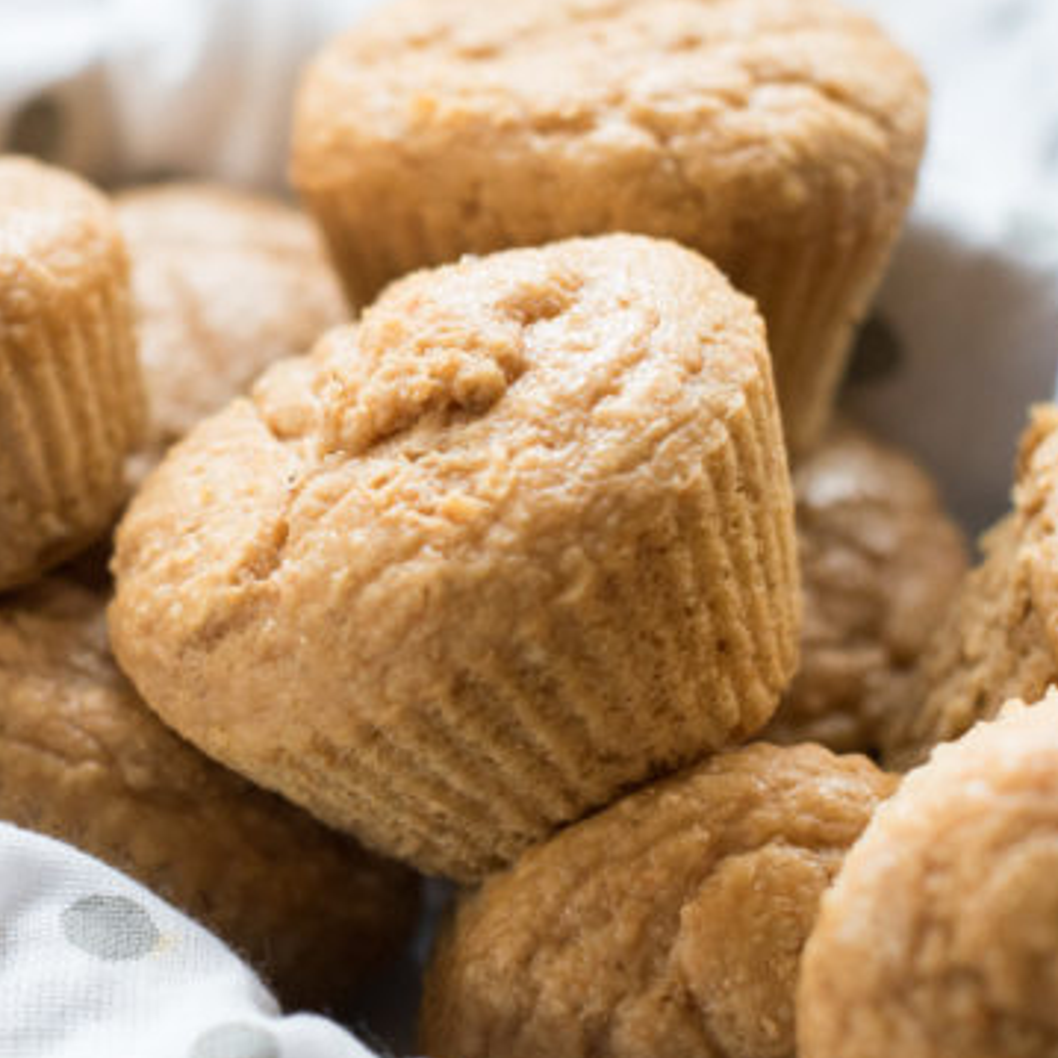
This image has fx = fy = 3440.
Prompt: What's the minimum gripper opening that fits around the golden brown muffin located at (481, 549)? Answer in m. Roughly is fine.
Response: 0.07 metres.

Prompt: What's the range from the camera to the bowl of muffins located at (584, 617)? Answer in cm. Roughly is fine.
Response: 34 centimetres.

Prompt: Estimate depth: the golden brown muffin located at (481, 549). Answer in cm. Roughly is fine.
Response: 34 centimetres.

